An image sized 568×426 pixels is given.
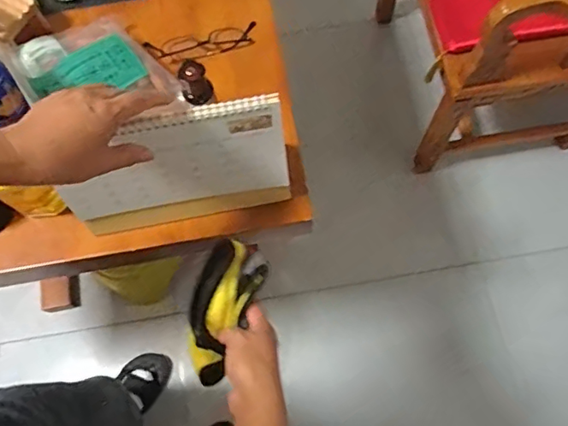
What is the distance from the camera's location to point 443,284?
4.567ft

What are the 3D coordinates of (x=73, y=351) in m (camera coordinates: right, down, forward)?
(-0.537, 0.352, 1.356)

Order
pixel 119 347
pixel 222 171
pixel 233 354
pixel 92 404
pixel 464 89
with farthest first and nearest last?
1. pixel 119 347
2. pixel 464 89
3. pixel 92 404
4. pixel 222 171
5. pixel 233 354

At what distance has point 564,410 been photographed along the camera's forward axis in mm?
1328

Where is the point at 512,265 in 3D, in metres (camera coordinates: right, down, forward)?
(0.613, 0.141, 1.426)

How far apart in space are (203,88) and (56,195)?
0.231 m

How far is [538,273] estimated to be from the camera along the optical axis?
4.576 feet

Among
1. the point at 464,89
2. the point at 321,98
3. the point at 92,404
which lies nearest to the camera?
the point at 92,404

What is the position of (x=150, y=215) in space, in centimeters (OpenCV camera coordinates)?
(-17.0, 0.4, 67.7)

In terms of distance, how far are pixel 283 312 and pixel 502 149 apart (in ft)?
2.469

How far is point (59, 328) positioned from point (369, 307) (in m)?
0.808

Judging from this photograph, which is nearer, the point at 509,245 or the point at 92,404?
the point at 92,404

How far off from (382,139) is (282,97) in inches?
35.91

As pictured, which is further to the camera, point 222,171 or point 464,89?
point 464,89

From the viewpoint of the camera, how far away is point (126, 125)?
530mm

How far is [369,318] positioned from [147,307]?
1.902 ft

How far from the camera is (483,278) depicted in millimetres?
1413

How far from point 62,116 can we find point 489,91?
36.02 inches

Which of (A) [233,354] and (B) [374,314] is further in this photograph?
(B) [374,314]

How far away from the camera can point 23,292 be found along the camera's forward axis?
4.505 feet

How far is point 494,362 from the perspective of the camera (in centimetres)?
138.0

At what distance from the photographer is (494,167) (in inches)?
58.75

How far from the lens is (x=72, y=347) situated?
135.8cm
